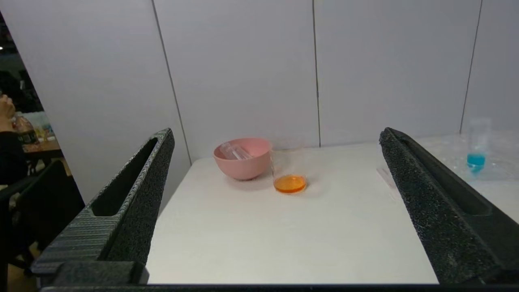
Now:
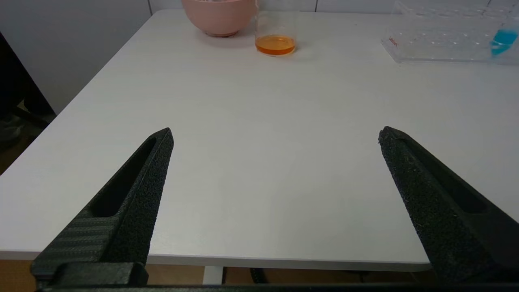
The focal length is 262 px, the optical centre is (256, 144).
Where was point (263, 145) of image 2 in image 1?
[287, 282]
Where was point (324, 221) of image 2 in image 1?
out of view
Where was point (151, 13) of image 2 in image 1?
[190, 164]
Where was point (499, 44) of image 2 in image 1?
[473, 166]
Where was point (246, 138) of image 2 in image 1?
[273, 275]
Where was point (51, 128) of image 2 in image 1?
hidden
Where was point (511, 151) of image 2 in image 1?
hidden
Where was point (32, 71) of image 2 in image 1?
hidden
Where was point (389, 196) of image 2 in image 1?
out of view
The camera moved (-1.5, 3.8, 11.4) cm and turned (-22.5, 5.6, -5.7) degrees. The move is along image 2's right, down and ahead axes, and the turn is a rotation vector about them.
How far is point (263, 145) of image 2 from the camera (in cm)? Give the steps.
In image 1: (287, 282)
Lens distortion: small
Without the rotation = (287, 282) rotated by (22.5, -5.6, 5.7) degrees = (252, 169)
Shift in y = 169 − 145 = 24 px
Pixels from centre = 169 − 144 = 25 px
Depth = (focal length × move down − pixels from centre × move ahead) / shift = (262 × 3.8 − 25 × 11.4) / 24 = (995.6 − 285) / 24 = 710.6 / 24 = 29.6 cm
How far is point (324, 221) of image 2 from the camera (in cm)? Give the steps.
In image 1: out of view, so can't triangulate
Depth by eye ≈ 23.2 cm
